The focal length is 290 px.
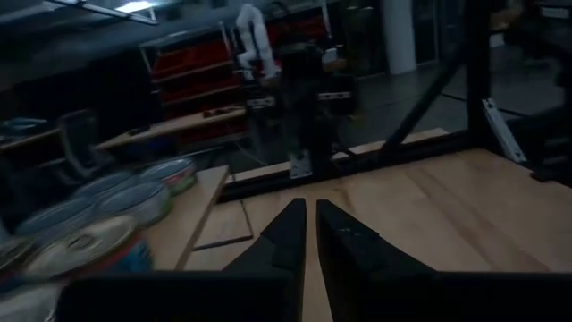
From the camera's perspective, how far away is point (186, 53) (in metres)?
3.623

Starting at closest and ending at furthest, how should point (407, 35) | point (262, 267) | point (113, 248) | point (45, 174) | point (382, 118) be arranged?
point (262, 267) → point (113, 248) → point (45, 174) → point (382, 118) → point (407, 35)

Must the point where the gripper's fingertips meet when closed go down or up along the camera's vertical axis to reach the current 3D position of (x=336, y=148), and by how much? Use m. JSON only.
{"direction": "up", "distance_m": 0.054}

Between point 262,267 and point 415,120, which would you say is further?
point 415,120

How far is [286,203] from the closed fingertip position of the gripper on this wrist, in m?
0.533

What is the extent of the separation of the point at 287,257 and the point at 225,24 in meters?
4.249

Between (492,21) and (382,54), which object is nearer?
(492,21)

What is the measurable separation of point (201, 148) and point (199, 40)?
54.55 inches

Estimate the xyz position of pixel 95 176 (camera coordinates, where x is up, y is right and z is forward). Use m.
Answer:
(-0.142, -2.084, 3.102)

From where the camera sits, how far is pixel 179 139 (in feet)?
11.111

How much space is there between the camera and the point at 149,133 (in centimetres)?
289.2

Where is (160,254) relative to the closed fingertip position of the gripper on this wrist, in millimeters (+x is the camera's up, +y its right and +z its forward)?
(-70, -136, 174)

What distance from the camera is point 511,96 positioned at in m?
3.234

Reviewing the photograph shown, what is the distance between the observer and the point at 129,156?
3325 mm

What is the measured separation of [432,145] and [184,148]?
314.1cm

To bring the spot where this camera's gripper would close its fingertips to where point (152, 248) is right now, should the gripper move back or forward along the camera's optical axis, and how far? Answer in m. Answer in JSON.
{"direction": "forward", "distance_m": 0.188}

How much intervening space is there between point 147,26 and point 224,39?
1.137 metres

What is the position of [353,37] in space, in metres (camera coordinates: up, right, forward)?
(1.914, 0.994, 4.365)

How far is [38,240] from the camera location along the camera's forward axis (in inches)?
10.92

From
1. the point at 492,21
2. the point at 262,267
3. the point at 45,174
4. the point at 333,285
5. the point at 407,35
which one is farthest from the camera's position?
the point at 407,35

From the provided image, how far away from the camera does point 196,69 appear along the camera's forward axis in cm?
357.3

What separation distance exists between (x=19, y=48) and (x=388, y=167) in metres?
4.988

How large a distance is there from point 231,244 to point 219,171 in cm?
15.2

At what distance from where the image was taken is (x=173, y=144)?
337.2 centimetres

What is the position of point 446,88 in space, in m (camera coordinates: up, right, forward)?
(0.168, 0.353, 0.639)

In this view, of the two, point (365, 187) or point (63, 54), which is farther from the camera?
point (63, 54)

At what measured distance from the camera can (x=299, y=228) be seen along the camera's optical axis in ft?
0.260
